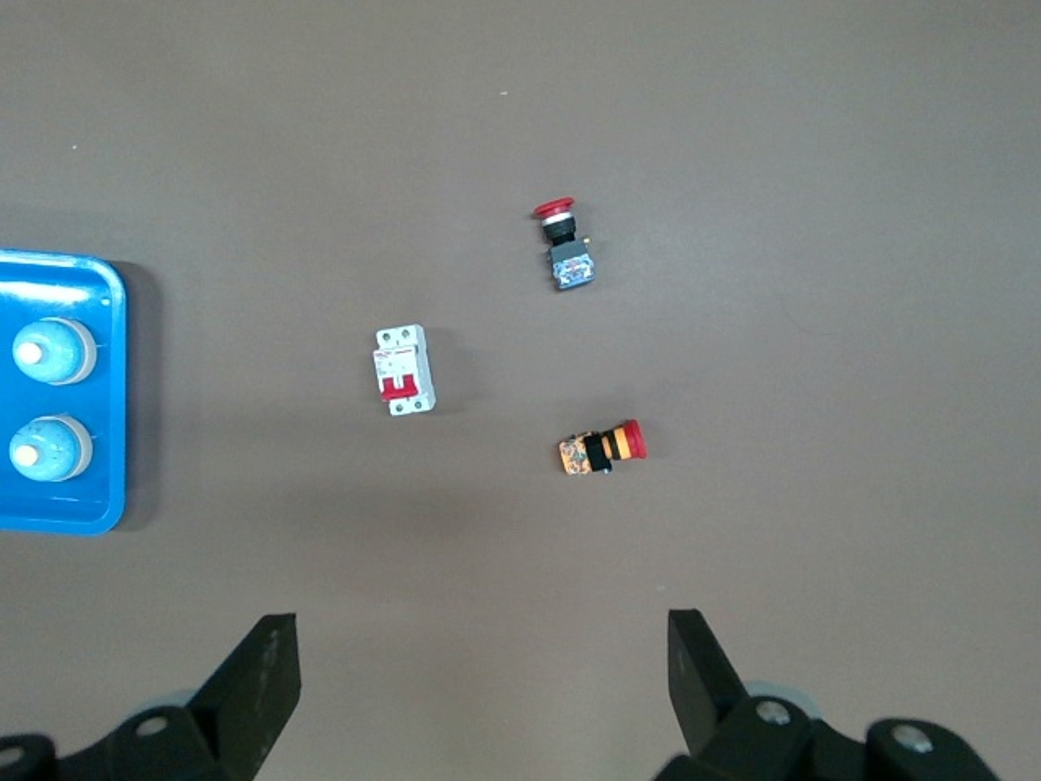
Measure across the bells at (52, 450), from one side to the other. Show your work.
True size ≈ 6.1 cm
Edge pixels: (52, 417), (52, 482)
Size in pixels = 482 − 417 = 65 px
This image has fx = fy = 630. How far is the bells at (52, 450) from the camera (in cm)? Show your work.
Depth = focal length × true size ÷ size in pixels = 630 × 6.1 ÷ 65 = 59.1 cm
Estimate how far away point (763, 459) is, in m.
0.607
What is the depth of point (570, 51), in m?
0.568
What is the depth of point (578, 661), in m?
0.634
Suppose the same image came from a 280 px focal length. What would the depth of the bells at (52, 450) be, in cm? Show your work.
Depth = focal length × true size ÷ size in pixels = 280 × 6.1 ÷ 65 = 26.3 cm
